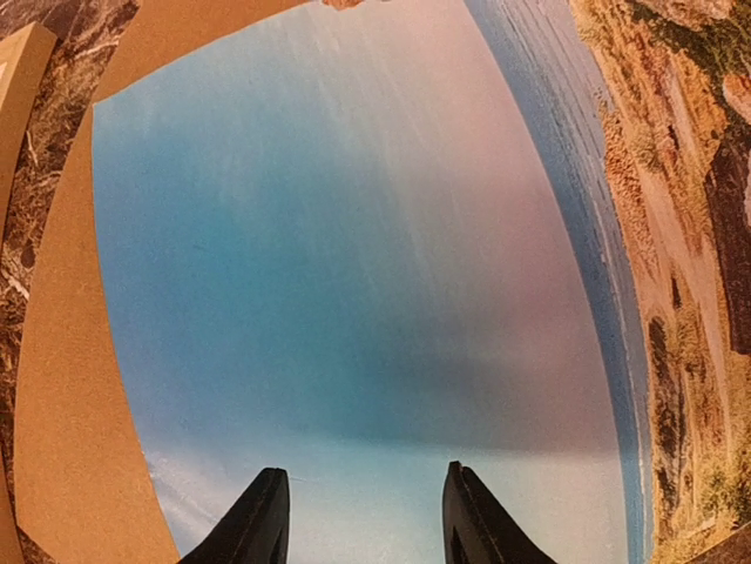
* **planar end effector move to the brown backing board located at [87, 504]:** 15 cm left, 9 cm down.
* **end effector to the brown backing board located at [87, 504] axial:** 3 cm.
